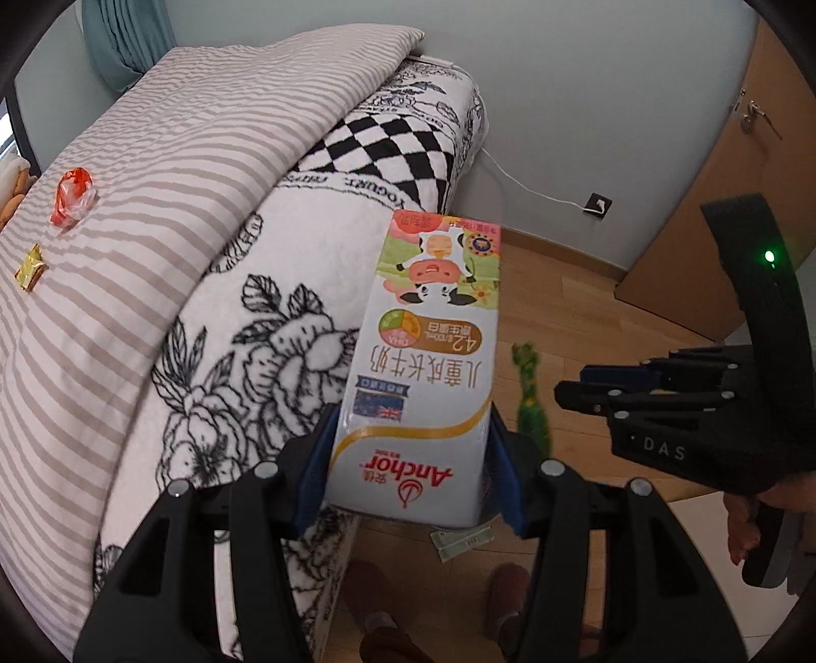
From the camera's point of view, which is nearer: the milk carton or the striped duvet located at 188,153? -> The milk carton
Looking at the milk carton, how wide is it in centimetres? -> 4.6 cm
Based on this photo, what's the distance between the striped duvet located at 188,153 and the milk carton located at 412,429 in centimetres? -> 34.8 cm
